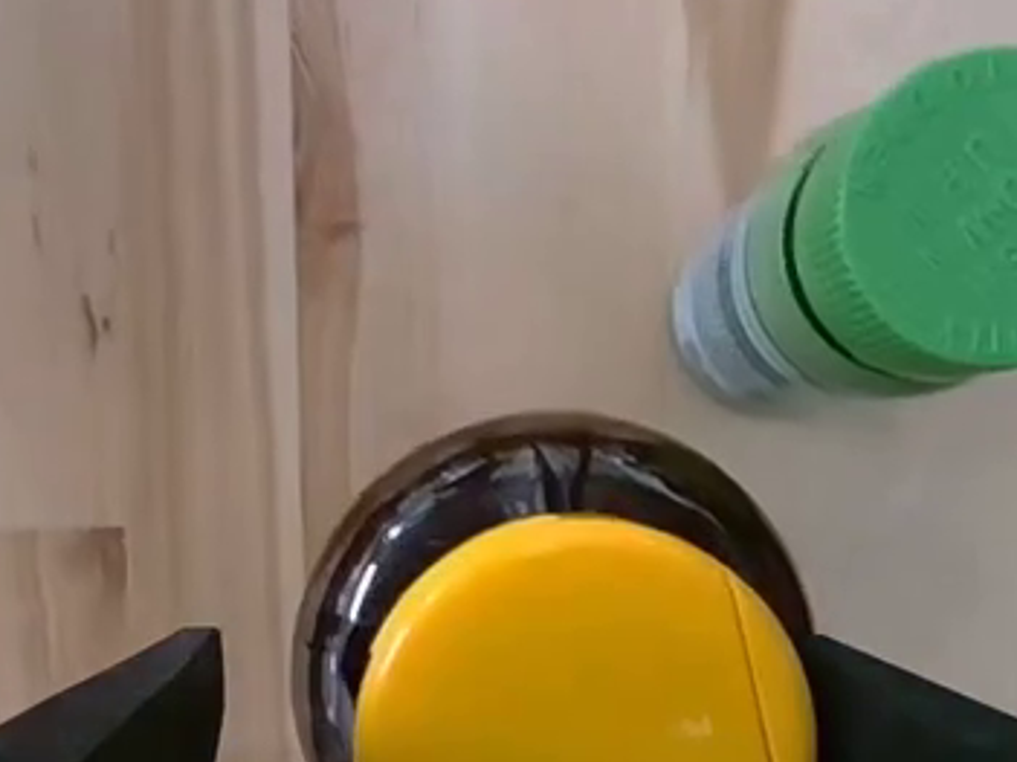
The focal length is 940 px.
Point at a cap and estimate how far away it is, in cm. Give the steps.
Position in the image: (980, 207)
Opposite edges: (938, 63), (1013, 367)
Size in the image = sqrt((1013 - 938)**2 + (367 - 63)**2) = 313 px
Actual size ~ 4.4 cm
Depth = focal length * actual size / size in the image = 940 * 4.4 / 313 = 13.2 cm
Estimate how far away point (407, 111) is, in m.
0.236
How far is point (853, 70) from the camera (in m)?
0.233
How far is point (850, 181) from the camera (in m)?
0.130
